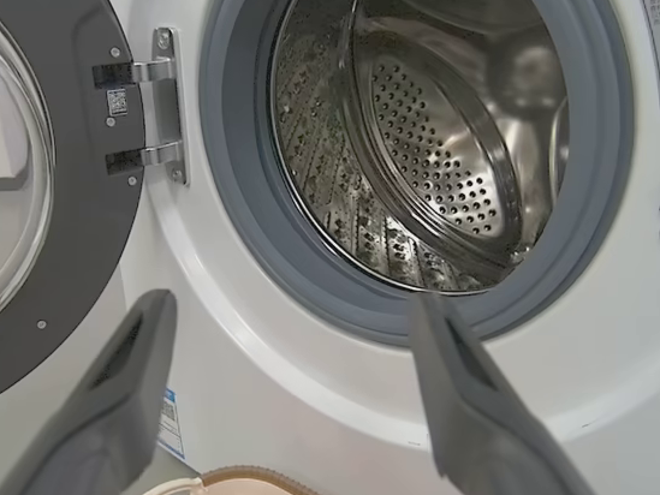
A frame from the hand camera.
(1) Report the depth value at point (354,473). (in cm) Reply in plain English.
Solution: Approximately 52cm.
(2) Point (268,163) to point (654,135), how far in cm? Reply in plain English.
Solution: It's about 32cm.
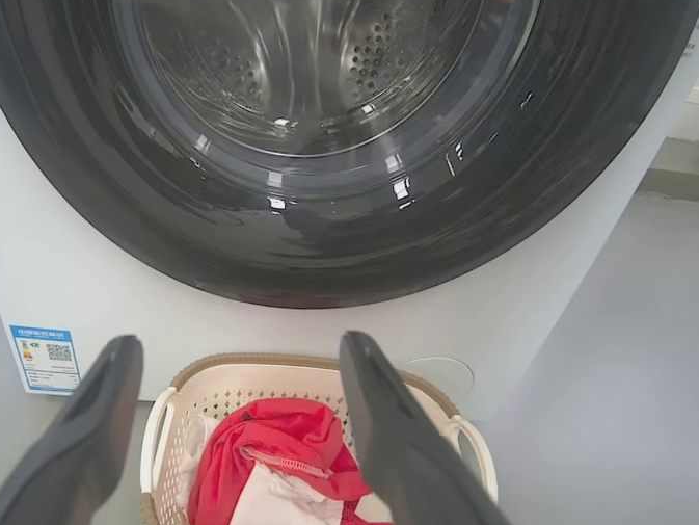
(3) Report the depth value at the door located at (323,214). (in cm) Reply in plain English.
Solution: Approximately 44cm.
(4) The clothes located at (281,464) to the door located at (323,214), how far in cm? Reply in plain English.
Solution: It's about 21cm.
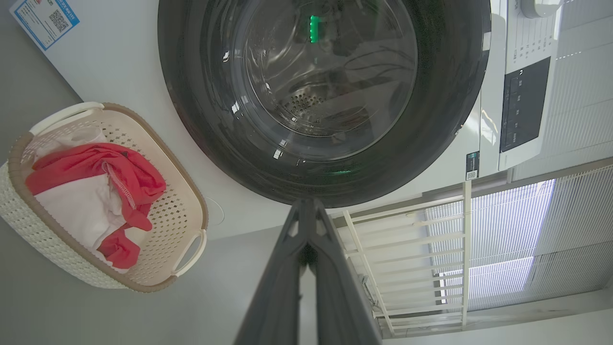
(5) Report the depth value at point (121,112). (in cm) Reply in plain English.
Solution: Approximately 38cm.
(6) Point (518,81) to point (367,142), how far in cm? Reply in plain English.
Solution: It's about 26cm.
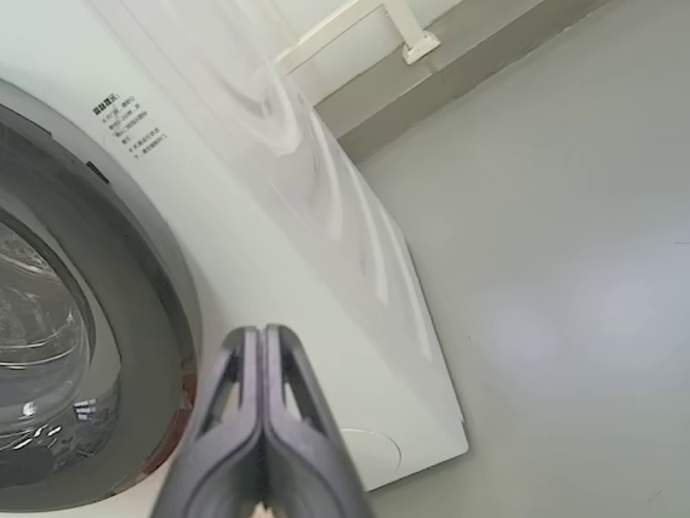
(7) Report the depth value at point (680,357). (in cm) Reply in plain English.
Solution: Approximately 59cm.
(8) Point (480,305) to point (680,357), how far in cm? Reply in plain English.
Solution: It's about 24cm.
